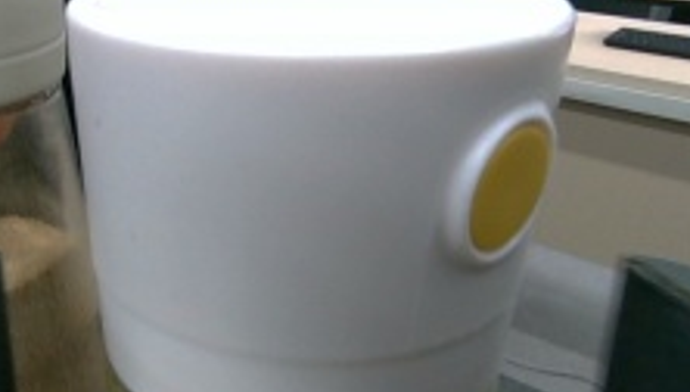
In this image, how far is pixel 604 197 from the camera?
1.509 meters

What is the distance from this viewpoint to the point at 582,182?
152.0 centimetres

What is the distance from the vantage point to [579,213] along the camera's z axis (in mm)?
1546

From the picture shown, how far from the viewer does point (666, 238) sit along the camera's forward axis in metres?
1.482

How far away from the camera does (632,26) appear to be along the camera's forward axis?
5.880ft

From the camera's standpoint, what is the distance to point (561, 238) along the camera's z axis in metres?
1.588

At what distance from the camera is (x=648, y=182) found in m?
1.458

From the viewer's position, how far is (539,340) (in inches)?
71.74
